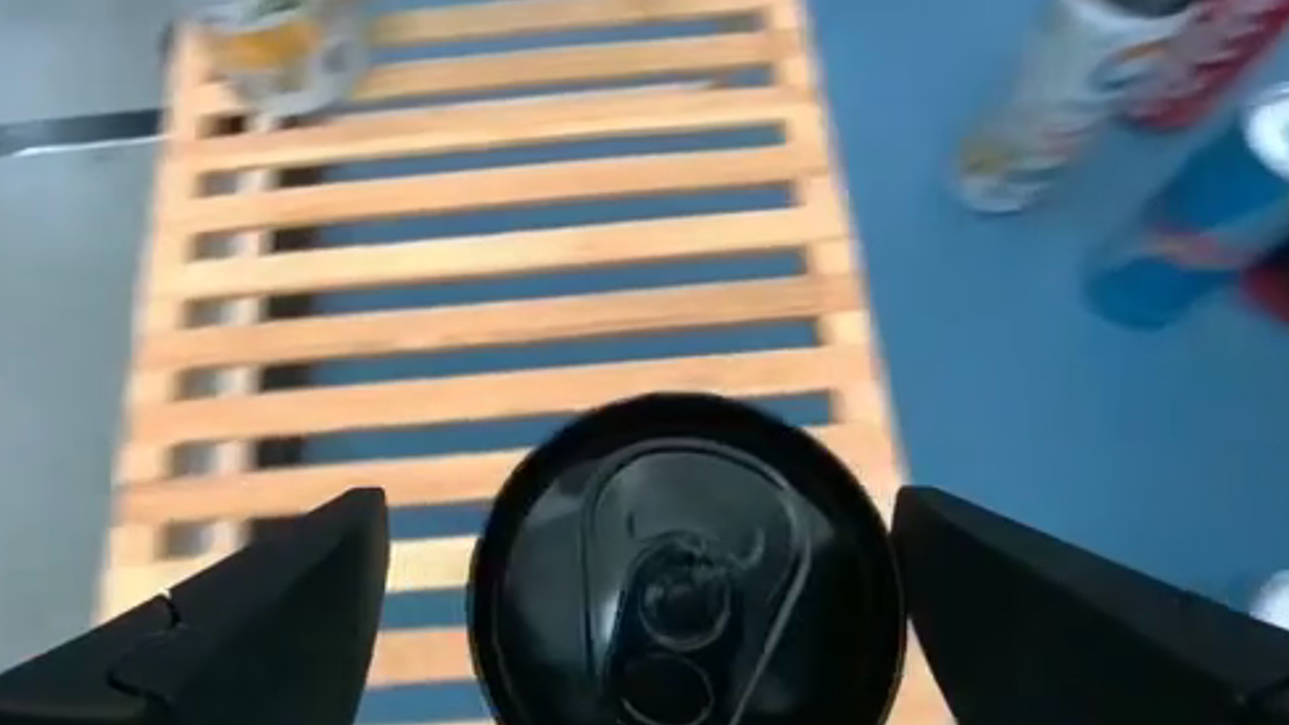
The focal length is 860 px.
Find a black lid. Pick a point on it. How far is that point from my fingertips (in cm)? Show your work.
Where the fingertips would meet: pixel (640, 525), depth ≈ 11.0 cm
Black lid: pixel (686, 605), depth ≈ 9.9 cm
Ahead = object depth - fingertip depth = 9.9 - 11.0 = -1.1 cm
Right of the fingertips ≈ 0.4 cm
Down from the fingertips ≈ 0.8 cm
Total distance = √(ahead² + right² + down²) = √((-1.1)² + 0.4² + 0.8²) = 1.4 cm
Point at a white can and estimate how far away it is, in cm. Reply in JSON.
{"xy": [270, 1], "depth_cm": 28.0}
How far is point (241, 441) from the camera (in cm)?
27.9
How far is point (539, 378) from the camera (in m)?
0.284
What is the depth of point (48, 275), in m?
1.372
